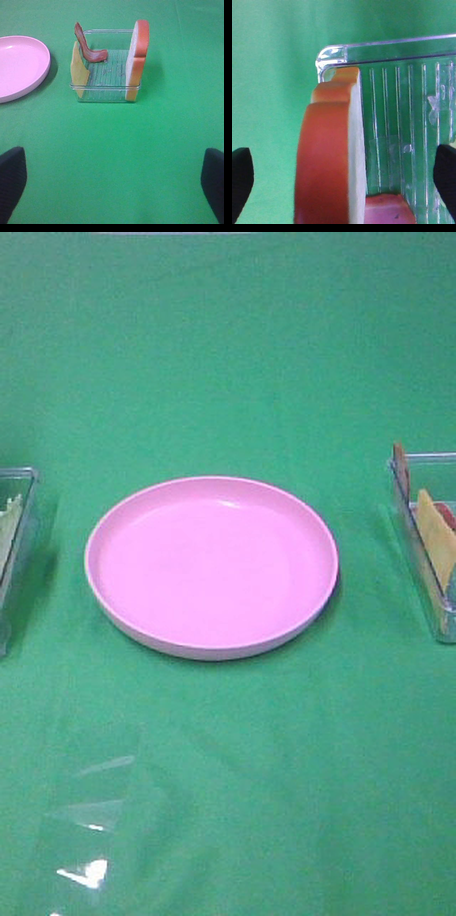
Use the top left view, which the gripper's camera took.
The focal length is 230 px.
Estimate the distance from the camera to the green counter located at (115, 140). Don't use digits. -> Forty-one centimetres.
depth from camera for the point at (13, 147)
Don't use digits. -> Forty-one centimetres.
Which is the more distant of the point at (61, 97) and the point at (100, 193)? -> The point at (61, 97).
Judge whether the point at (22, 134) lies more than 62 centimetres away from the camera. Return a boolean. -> False
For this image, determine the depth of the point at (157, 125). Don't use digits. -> Forty-two centimetres.
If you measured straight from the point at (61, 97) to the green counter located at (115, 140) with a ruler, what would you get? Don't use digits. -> Fifteen centimetres.
